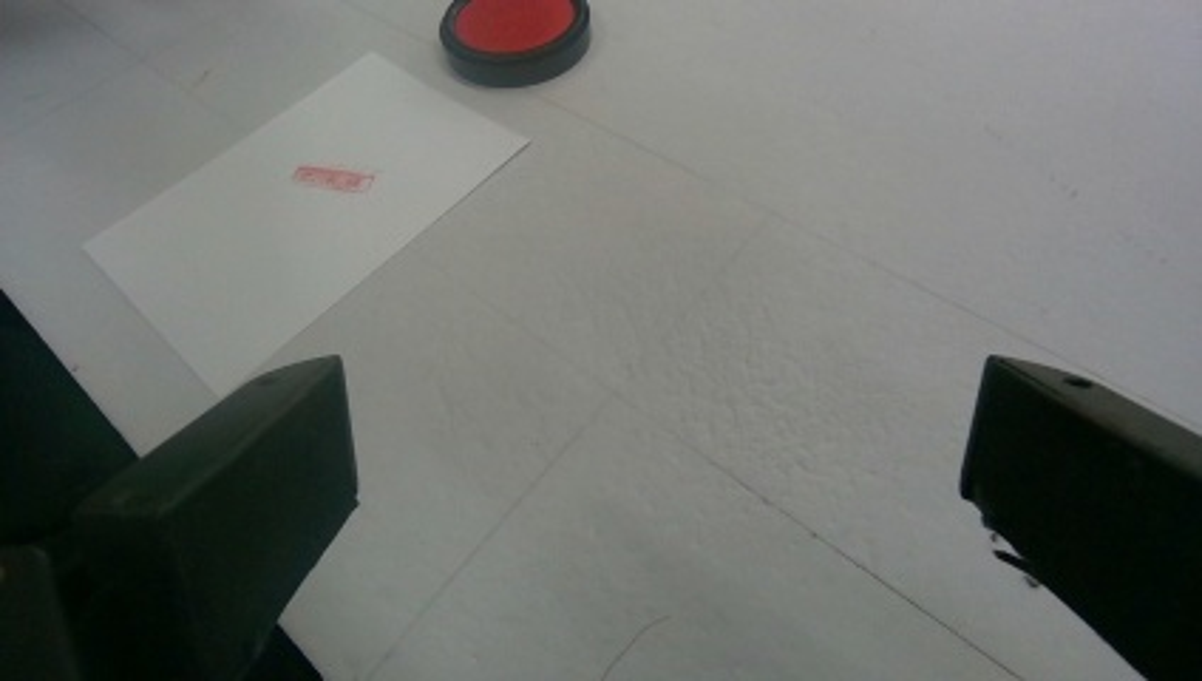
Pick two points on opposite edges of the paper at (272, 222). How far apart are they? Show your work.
Physical size: about 14.4 cm
Opposite edges: (153, 322), (430, 91)
Apparent size = sqrt((430 - 153)^2 + (322 - 91)^2) = 361 px
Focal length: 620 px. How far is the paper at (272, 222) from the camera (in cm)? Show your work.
Distance from the camera = focal length * physical size / apparent size = 620 * 14.4 / 361 = 24.7 cm
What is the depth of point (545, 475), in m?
0.180
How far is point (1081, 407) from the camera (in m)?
0.072
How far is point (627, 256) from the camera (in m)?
0.219
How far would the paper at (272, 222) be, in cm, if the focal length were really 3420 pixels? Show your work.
Distance from the camera = focal length * physical size / apparent size = 3420 * 14.4 / 361 = 136.4 cm
